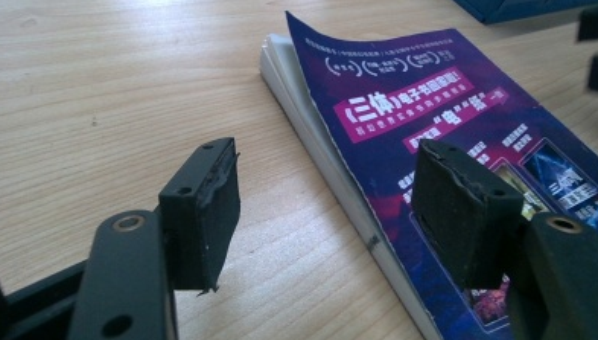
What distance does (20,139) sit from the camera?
0.16 metres

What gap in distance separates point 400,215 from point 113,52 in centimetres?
18.9

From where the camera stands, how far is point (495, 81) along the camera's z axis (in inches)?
9.60

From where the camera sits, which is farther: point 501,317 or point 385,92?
point 385,92

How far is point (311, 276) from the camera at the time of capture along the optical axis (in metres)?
0.14

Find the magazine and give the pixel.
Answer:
[442, 137]

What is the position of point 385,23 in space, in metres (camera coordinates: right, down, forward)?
(0.074, -0.124, 0.277)

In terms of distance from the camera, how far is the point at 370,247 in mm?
154

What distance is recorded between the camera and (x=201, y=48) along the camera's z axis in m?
0.21

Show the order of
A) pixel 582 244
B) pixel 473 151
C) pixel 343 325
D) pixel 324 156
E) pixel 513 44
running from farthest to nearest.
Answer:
pixel 513 44
pixel 473 151
pixel 324 156
pixel 343 325
pixel 582 244

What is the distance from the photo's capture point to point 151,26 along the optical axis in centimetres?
21.7

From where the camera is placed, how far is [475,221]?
0.248 feet

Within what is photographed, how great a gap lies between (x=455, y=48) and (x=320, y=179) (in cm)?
17.5

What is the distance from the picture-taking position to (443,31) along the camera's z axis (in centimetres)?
27.0

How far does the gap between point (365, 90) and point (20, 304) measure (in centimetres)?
18.0

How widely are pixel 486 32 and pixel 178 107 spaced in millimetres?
285

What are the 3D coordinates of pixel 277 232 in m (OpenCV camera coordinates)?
(-0.010, 0.029, 0.153)

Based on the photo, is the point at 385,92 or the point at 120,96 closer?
the point at 120,96
